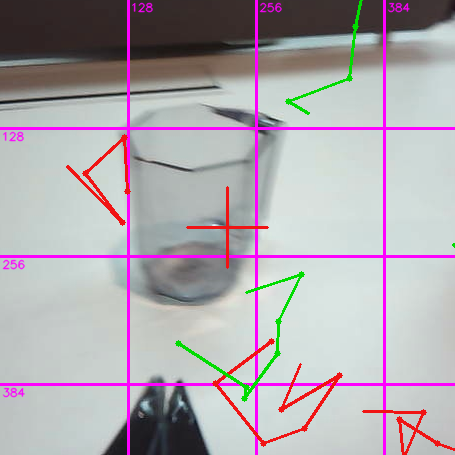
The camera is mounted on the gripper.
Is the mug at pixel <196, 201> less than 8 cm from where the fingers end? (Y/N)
N
